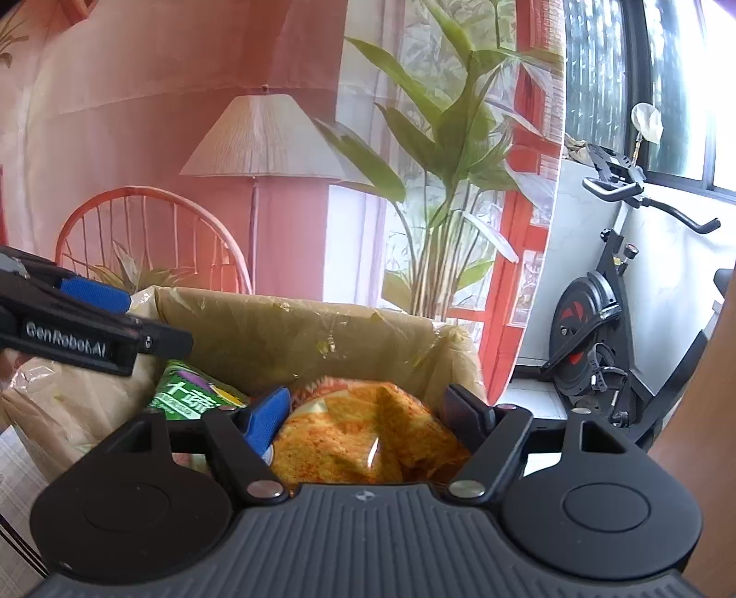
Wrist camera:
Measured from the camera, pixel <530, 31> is 38 cm away.
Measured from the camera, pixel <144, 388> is 27 cm away.
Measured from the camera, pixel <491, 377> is 64 cm away.
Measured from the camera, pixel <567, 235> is 133 cm away.
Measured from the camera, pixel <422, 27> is 38 cm away.
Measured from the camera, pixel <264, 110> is 40 cm away.
